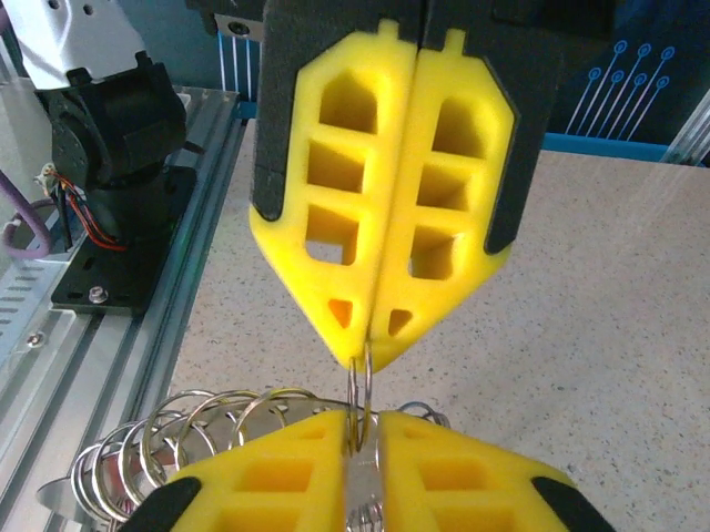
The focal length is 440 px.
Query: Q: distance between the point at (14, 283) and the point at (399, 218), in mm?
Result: About 388 mm
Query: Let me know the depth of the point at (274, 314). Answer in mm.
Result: About 359 mm
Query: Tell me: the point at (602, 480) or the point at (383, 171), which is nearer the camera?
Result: The point at (383, 171)
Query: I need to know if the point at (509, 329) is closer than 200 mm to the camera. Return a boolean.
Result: False
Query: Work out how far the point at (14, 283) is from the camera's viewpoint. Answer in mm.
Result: About 346 mm
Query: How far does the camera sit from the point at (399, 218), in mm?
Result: About 82 mm
